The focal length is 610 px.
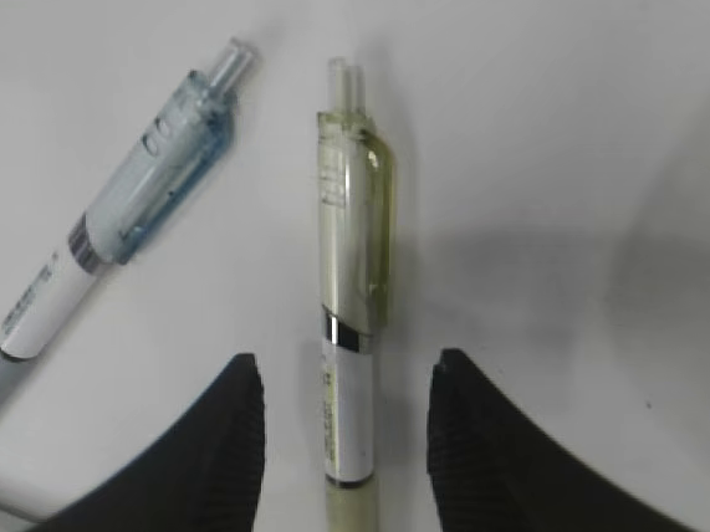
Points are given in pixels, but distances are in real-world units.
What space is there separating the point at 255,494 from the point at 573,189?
8.7 centimetres

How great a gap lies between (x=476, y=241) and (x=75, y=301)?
96 millimetres

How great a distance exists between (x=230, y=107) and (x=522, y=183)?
0.216 ft

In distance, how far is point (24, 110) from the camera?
0.471 feet

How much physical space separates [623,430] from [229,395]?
0.297ft

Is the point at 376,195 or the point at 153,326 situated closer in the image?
the point at 376,195

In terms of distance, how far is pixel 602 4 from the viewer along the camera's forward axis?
119 millimetres

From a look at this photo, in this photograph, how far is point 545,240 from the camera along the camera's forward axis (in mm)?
131

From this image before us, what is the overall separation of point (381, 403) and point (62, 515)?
0.086 m

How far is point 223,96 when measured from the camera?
130 millimetres

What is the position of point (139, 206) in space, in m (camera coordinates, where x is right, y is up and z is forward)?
(-0.049, 0.013, 0.137)

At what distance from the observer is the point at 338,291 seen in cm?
13.4

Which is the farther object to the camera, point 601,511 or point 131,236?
point 131,236

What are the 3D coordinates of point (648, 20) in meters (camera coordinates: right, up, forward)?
(0.057, 0.048, 0.118)

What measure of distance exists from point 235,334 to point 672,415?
0.328 feet

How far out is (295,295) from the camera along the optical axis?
0.144 meters

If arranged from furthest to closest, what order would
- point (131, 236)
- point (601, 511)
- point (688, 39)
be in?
1. point (131, 236)
2. point (688, 39)
3. point (601, 511)

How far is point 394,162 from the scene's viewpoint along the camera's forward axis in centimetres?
13.2

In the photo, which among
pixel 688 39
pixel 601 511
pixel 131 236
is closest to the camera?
pixel 601 511

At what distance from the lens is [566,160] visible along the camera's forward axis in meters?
0.127

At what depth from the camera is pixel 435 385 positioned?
0.110 m

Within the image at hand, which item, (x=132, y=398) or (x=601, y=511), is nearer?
(x=601, y=511)

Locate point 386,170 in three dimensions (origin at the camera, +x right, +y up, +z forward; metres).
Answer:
(0.007, 0.020, 0.130)
